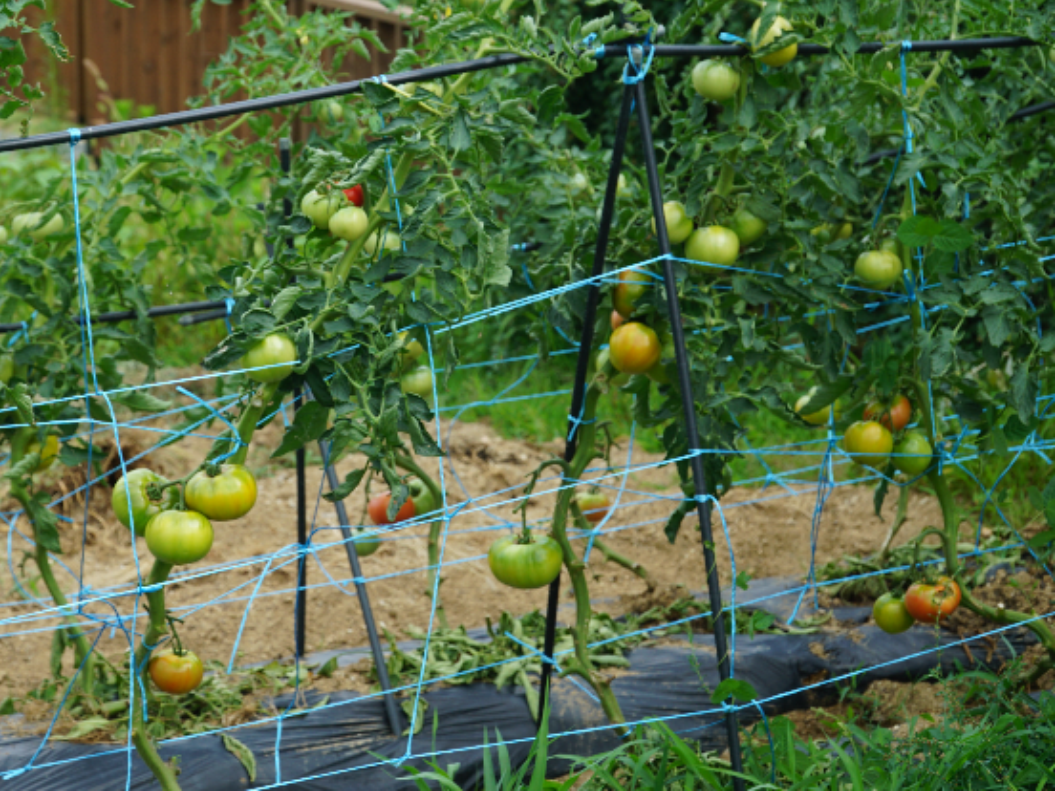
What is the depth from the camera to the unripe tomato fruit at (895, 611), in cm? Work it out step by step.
Edge pixels: (882, 594), (902, 632)
True size across the line of sight ~ 6.1 cm
Size in the image = sqrt((902 - 882)**2 + (632 - 594)**2) = 43 px
Focal length ~ 3200 px
Distance from the camera = focal length * true size / size in the image = 3200 * 6.1 / 43 = 454.0 cm
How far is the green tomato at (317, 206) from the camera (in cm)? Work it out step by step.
Edge pixels: (331, 195), (315, 226)
True size across the line of sight ~ 4.6 cm
Size in the image = sqrt((331 - 315)**2 + (226 - 195)**2) = 35 px
Distance from the camera = focal length * true size / size in the image = 3200 * 4.6 / 35 = 420.6 cm
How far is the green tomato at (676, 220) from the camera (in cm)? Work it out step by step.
Edge pixels: (674, 200), (681, 243)
True size across the line of sight ~ 5.9 cm
Size in the image = sqrt((681 - 674)**2 + (243 - 200)**2) = 44 px
Distance from the camera = focal length * true size / size in the image = 3200 * 5.9 / 44 = 429.1 cm
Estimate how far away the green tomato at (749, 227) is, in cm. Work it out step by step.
Edge pixels: (738, 209), (754, 241)
True size across the line of sight ~ 4.9 cm
Size in the image = sqrt((754 - 738)**2 + (241 - 209)**2) = 36 px
Distance from the camera = focal length * true size / size in the image = 3200 * 4.9 / 36 = 435.6 cm
